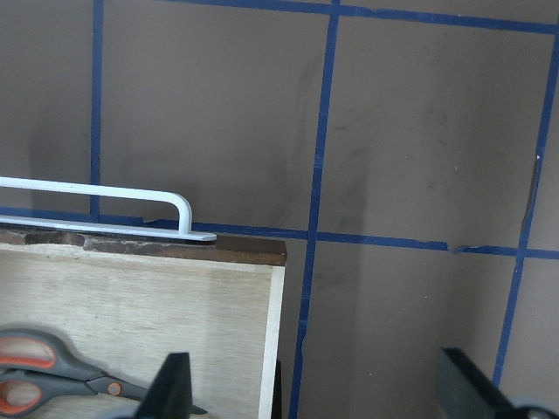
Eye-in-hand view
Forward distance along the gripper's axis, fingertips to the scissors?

17.8 cm

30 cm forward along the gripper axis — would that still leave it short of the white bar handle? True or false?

false

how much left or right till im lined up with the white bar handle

22.1 cm left

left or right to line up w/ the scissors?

left

